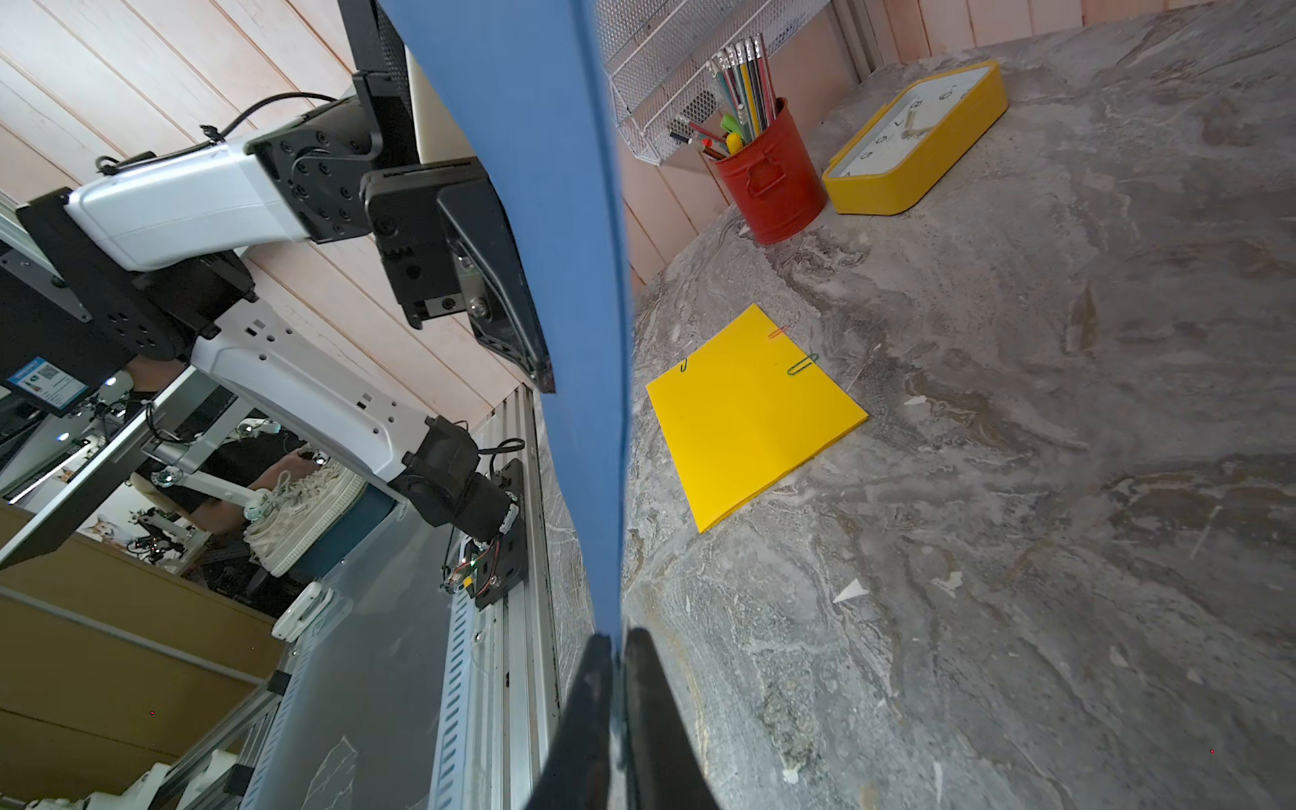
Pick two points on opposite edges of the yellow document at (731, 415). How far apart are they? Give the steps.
True size ≈ 15.5 cm
Edge pixels: (672, 457), (814, 359)
Apparent size = √((814 − 672)² + (457 − 359)²) = 173 px
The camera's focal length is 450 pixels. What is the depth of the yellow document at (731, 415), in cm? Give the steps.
Distance from the camera = focal length × true size / apparent size = 450 × 15.5 / 173 = 40.3 cm
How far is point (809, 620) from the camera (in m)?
0.27
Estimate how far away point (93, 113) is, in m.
0.57
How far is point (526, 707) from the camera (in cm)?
37.3
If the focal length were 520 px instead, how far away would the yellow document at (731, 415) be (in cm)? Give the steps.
Distance from the camera = focal length × true size / apparent size = 520 × 15.5 / 173 = 46.6 cm
